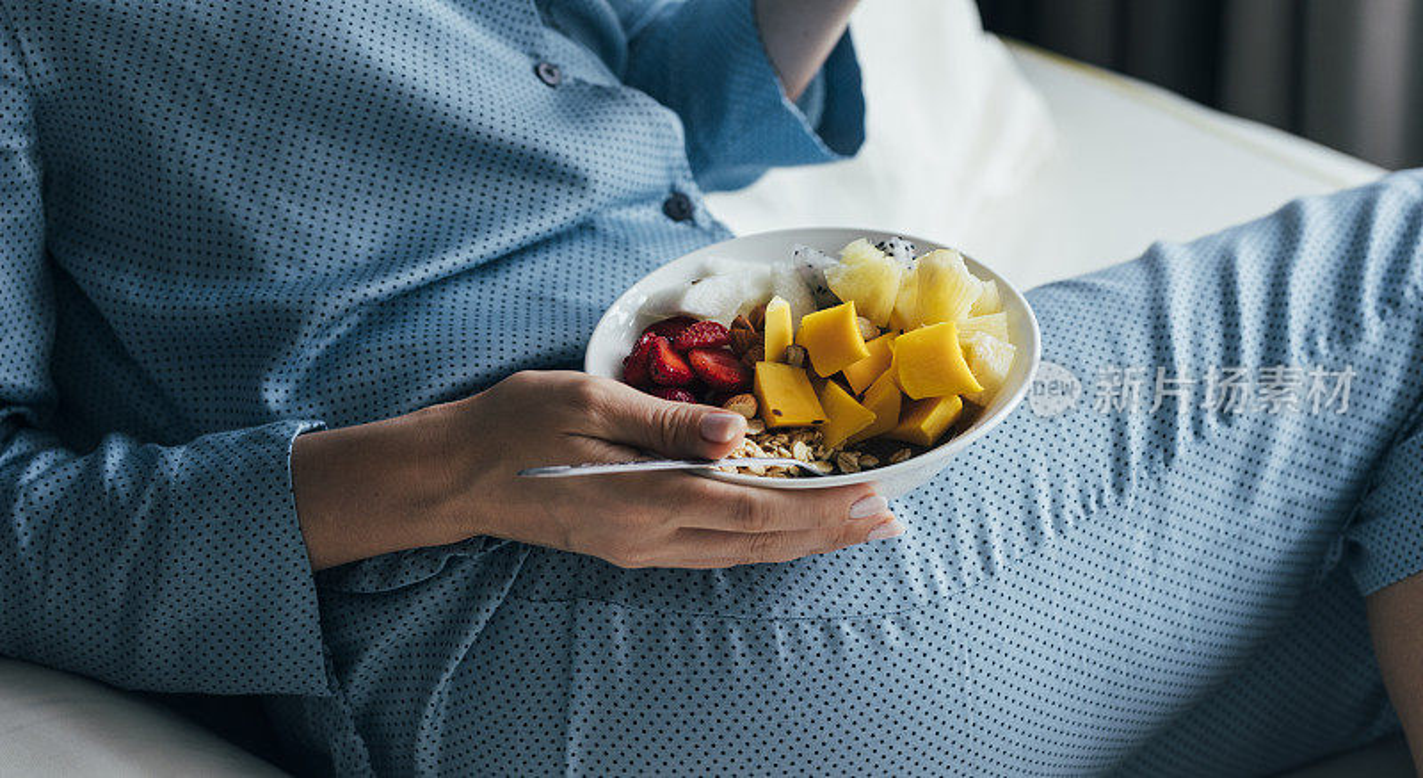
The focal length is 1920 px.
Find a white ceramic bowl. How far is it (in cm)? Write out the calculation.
Pixel: (829, 243)
Endpoints: (619, 299), (1025, 392)
Apparent span = √((1025 - 619)² + (392 - 299)²) = 417 px
True span ≈ 15.6 cm
Distance from the camera = focal length × true span / apparent span = 1920 × 15.6 / 417 = 71.8 cm
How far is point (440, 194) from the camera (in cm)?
77.9
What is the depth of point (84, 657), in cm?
73.0
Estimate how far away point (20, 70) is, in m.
0.720
